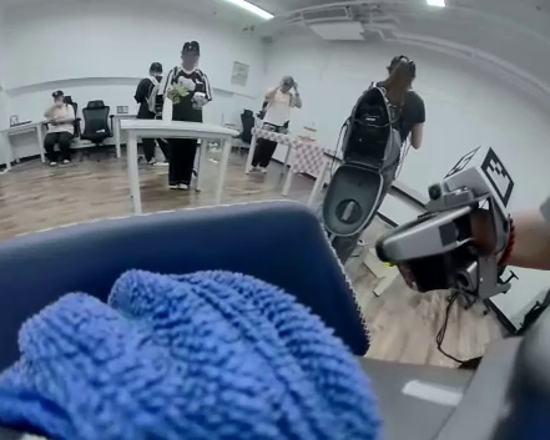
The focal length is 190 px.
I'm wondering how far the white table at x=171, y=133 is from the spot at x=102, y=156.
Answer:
Around 2.69 m.
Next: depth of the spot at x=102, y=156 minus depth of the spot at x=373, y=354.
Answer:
Around 1.56 m.
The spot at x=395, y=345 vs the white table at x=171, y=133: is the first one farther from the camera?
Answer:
No.
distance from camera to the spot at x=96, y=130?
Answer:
Around 2.24 m.
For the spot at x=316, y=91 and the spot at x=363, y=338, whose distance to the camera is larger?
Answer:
The spot at x=316, y=91.
